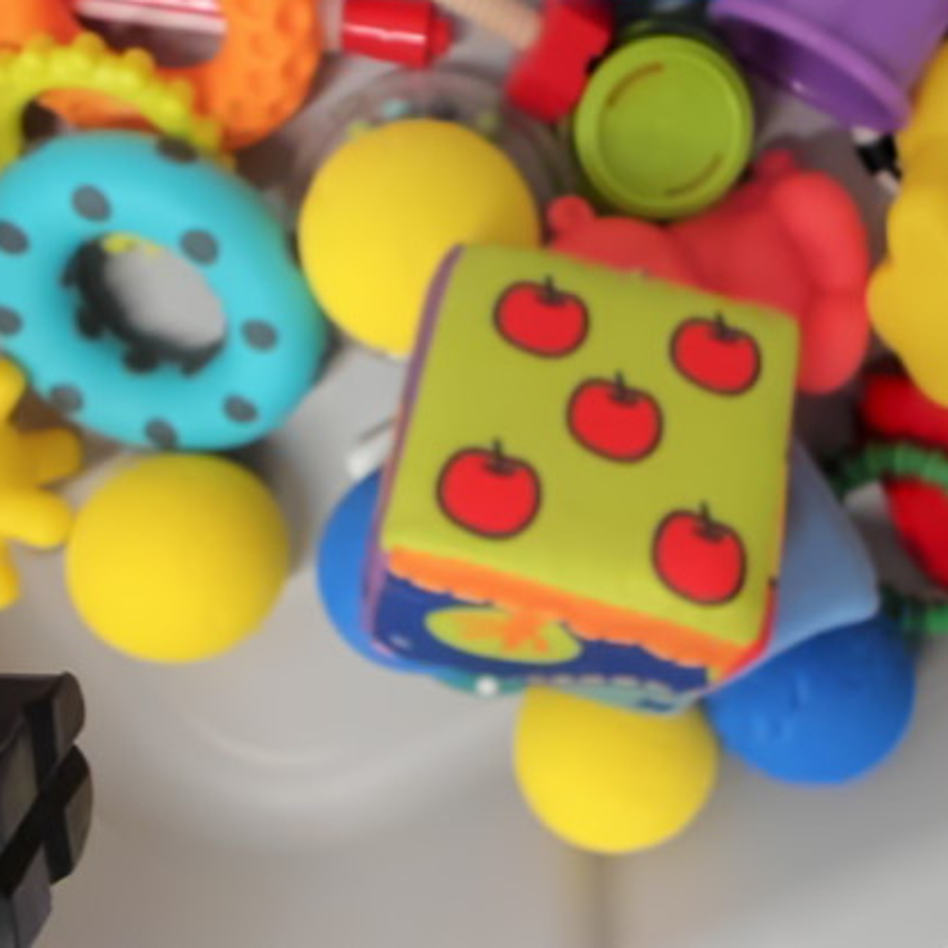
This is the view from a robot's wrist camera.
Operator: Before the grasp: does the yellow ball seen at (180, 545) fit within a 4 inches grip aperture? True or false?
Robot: True
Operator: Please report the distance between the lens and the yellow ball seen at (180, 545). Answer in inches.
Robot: 12.4
